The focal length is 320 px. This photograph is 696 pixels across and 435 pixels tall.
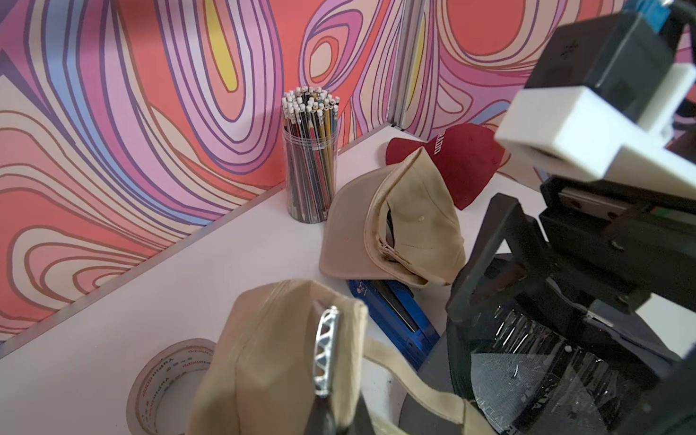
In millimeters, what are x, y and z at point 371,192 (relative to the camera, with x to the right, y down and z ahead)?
(36, -35, 494)

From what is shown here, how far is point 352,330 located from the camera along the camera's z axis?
8.8 cm

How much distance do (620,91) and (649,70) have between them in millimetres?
11

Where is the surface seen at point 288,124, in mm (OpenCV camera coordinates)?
(-83, -121, 440)

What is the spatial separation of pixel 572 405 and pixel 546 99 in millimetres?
344

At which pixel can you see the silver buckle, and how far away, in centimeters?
[327,352], 8.7 centimeters

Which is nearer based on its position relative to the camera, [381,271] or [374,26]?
[381,271]

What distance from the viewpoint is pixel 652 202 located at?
0.156m

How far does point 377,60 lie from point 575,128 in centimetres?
67.8

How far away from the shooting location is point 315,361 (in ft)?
0.286

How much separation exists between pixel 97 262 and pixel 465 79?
0.759 metres

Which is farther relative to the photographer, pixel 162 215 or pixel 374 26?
pixel 374 26

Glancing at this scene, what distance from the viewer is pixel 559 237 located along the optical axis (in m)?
0.213

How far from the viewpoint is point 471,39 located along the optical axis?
2.229 feet

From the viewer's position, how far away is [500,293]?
0.716 ft

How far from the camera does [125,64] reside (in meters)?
0.363

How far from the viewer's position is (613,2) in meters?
0.523

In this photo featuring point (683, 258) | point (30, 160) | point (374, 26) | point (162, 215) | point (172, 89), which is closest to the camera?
point (683, 258)
